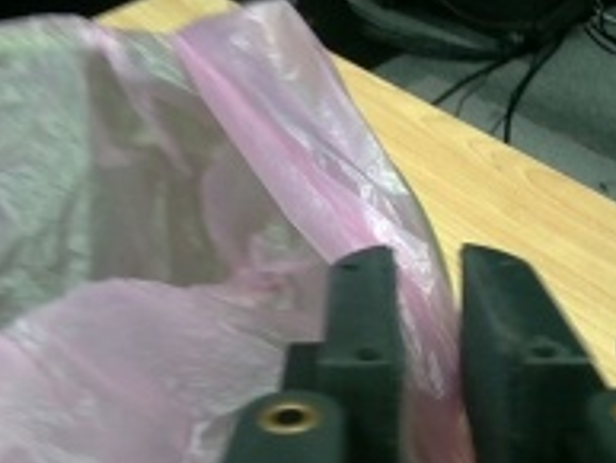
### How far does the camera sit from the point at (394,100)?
1.7 feet.

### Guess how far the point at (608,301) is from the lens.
1.2 feet.

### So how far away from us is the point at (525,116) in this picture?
5.1 feet.

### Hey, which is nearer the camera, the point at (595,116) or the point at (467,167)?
The point at (467,167).

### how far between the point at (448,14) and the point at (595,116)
1.4 feet.

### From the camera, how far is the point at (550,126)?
5.0 feet.

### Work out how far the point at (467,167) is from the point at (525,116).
3.9 feet.

